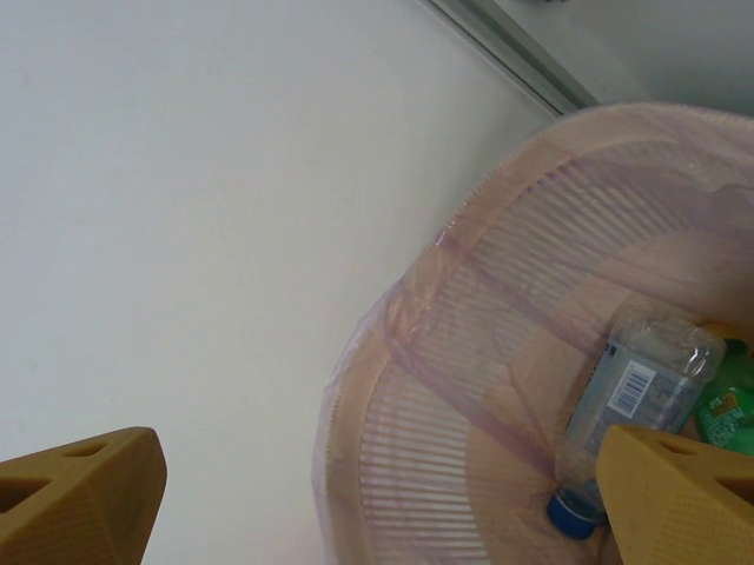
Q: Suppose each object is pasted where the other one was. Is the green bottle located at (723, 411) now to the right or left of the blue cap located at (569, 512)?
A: Left.
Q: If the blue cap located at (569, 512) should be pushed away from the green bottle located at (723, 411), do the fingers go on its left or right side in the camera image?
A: Right.
